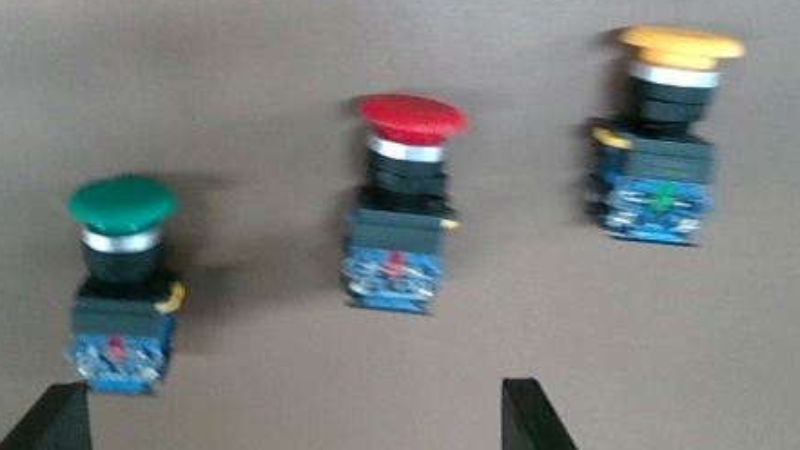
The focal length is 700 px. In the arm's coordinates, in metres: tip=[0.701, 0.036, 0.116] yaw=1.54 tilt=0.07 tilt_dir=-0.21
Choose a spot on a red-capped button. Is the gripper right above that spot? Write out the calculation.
Red-capped button: pixel (401, 209)
Where the gripper would land: (315, 231)
Gap right in the picture ≈ 0.033 m
Gap up in the picture ≈ 0.016 m
Picture right, in the arm's axes = (cos(yaw), sin(yaw)) = (cos(1.54), sin(1.54)) = (0.031, 1.000)
Picture up, in the arm's axes = (-sin(yaw), cos(yaw)) = (-1.000, 0.031)
Move = gap right * picture right + gap up * picture up = 0.033 * (0.031, 1.000) + 0.016 * (-1.000, 0.031) = (-0.015, 0.033) m
New position = tip + move = (0.701, 0.036) + (-0.015, 0.033) = (0.686, 0.069) m
Length of the move = sqrt((-0.015)^2 + 0.033^2) = 0.036 m
Lined up (within 0.02 m)? 0.036 >= 0.02, so no
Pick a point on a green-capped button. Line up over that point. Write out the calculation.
Green-capped button: pixel (122, 280)
Where the gripper would land: (315, 231)
Gap right in the picture ≈ -0.072 m
Gap up in the picture ≈ -0.011 m
Picture right, in the arm's axes = (cos(yaw), sin(yaw)) = (cos(1.54), sin(1.54)) = (0.031, 1.000)
Picture up, in the arm's axes = (-sin(yaw), cos(yaw)) = (-1.000, 0.031)
Move = gap right * picture right + gap up * picture up = -0.072 * (0.031, 1.000) + (-0.011) * (-1.000, 0.031) = (0.009, -0.072) m
New position = tip + move = (0.701, 0.036) + (0.009, -0.072) = (0.710, -0.036) m
Length of the move = sqrt(0.009^2 + (-0.072)^2) = 0.073 m
Lined up to begin with (within 0.02 m)? 0.073 >= 0.02, so no
